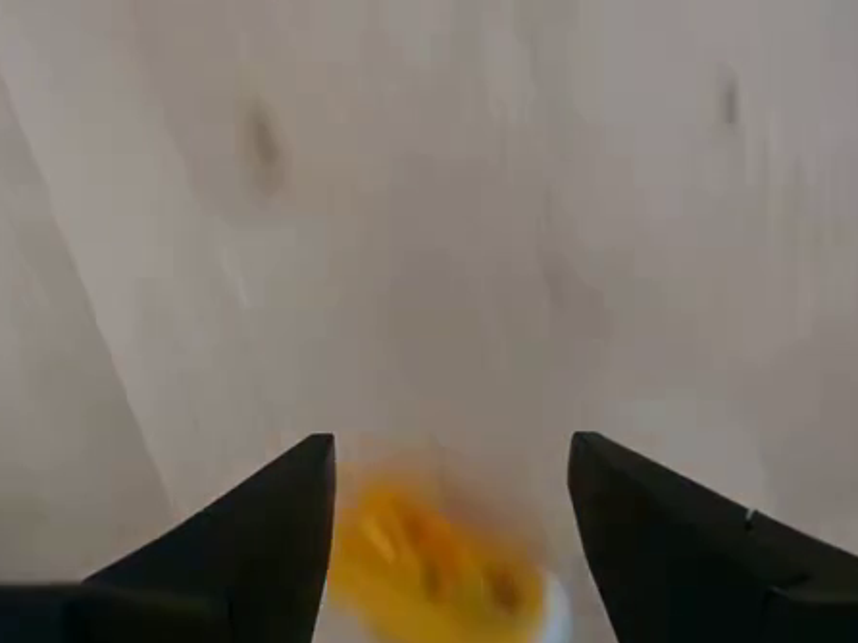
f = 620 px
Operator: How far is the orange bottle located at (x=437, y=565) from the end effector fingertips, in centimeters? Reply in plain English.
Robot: Distance from the claw tips to the orange bottle located at (x=437, y=565) is estimated at 9.4cm.
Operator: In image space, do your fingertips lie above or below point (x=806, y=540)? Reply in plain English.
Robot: The fingertips appear above point (x=806, y=540) in the photo.
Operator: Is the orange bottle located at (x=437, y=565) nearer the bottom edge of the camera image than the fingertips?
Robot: Yes.
